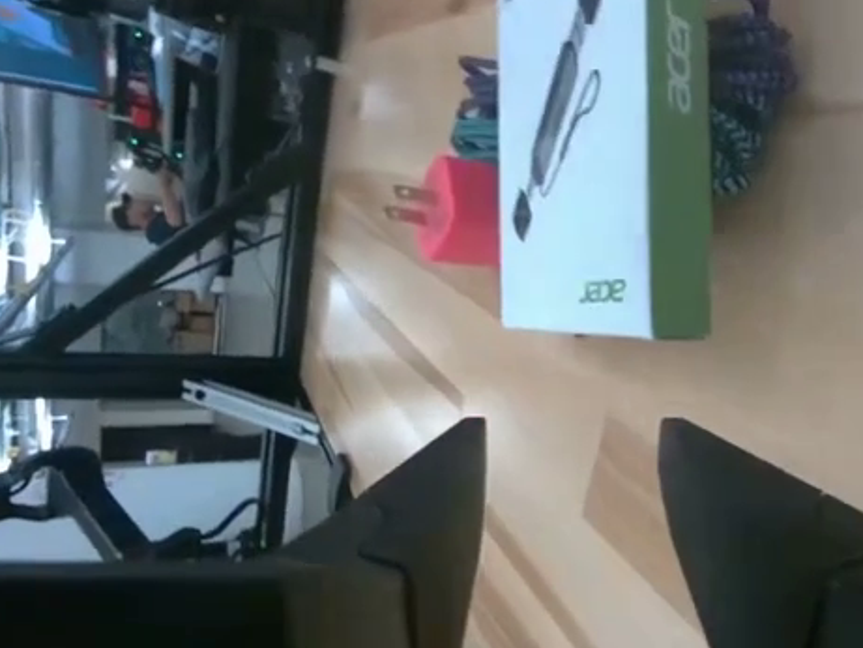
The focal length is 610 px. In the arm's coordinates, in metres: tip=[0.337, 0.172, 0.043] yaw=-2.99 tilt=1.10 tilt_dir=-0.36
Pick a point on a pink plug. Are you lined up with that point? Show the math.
Pink plug: pixel (450, 208)
Going straight down, the gripper lands at: (784, 429)
Error right in the image ≈ -0.104 m
Error up in the image ≈ 0.074 m
Image right, in the arm's axes = (cos(yaw), sin(yaw)) = (cos(-2.99), sin(-2.99)) = (-0.989, -0.151)
Image up, in the arm's axes = (-sin(yaw), cos(yaw)) = (0.151, -0.989)
Move = error right * image right + error up * image up = -0.104 * (-0.989, -0.151) + 0.074 * (0.151, -0.989) = (0.114, -0.057) m
Target = tip + move = (0.337, 0.172) + (0.114, -0.057) = (0.451, 0.115) m
Length of the move = sqrt(0.114^2 + (-0.057)^2) = 0.127 m
Lined up (within 0.02 m)? 0.127 >= 0.02, so no
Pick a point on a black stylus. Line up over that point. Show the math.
Black stylus: pixel (599, 163)
Going straight down, the gripper lands at: (784, 429)
Error right in the image ≈ -0.015 m
Error up in the image ≈ 0.060 m
Image right, in the arm's axes = (cos(yaw), sin(yaw)) = (cos(-2.99), sin(-2.99)) = (-0.989, -0.151)
Image up, in the arm's axes = (-sin(yaw), cos(yaw)) = (0.151, -0.989)
Move = error right * image right + error up * image up = -0.015 * (-0.989, -0.151) + 0.060 * (0.151, -0.989) = (0.024, -0.057) m
Target = tip + move = (0.337, 0.172) + (0.024, -0.057) = (0.361, 0.115) m
Length of the move = sqrt(0.024^2 + (-0.057)^2) = 0.062 m
Lined up to begin with (within 0.02 m)? 0.062 >= 0.02, so no
